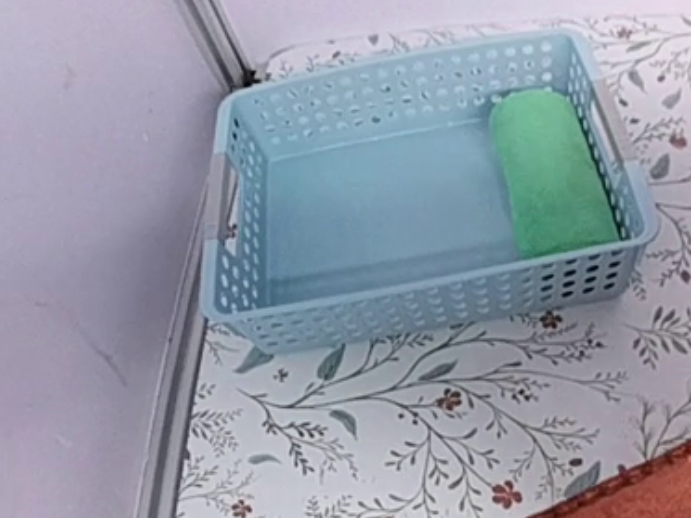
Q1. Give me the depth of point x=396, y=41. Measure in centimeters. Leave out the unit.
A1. 61.6

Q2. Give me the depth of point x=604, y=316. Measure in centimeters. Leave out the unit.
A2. 41.4

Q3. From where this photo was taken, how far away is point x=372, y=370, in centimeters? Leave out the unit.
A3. 44.0

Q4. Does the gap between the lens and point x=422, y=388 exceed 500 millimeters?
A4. no

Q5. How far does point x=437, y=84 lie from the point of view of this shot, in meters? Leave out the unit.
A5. 0.499

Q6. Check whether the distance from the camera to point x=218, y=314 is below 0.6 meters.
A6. yes

